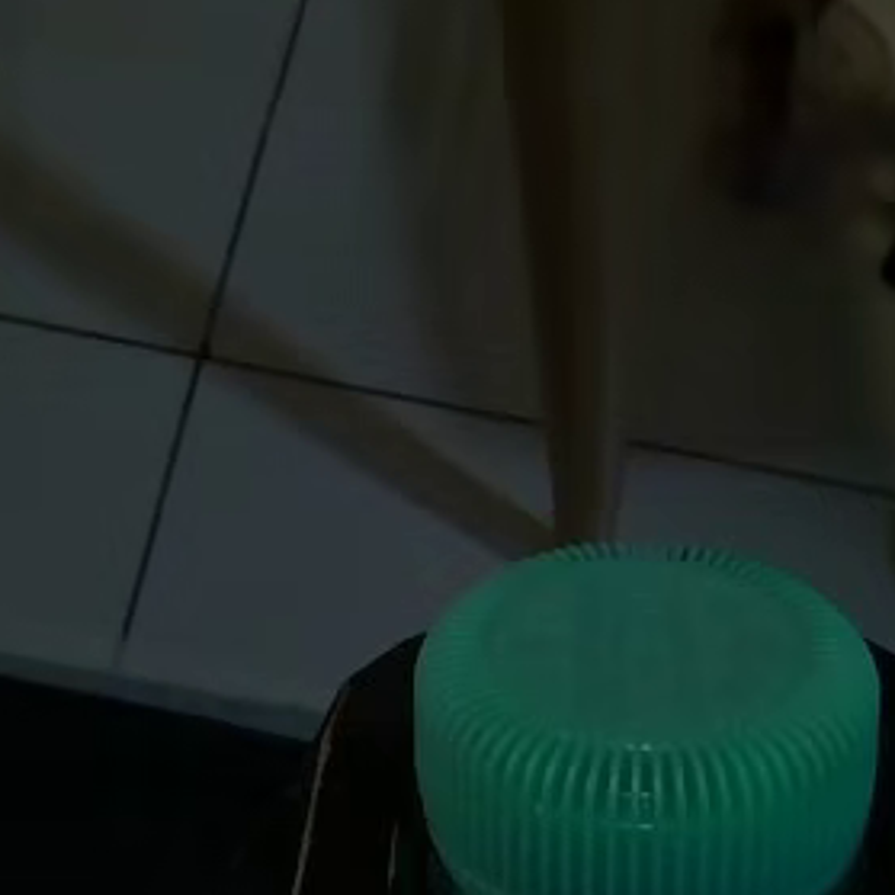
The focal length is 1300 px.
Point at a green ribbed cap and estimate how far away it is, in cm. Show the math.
Position in the image: (649, 723)
Edge pixels: (418, 765), (874, 765)
Size in pixels = 874 − 418 = 456 px
Real size ≈ 2.5 cm
Depth = focal length × real size / size in pixels = 1300 × 2.5 / 456 = 7.1 cm
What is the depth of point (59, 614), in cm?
58.6
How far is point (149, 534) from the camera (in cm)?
60.8
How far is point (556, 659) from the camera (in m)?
0.074
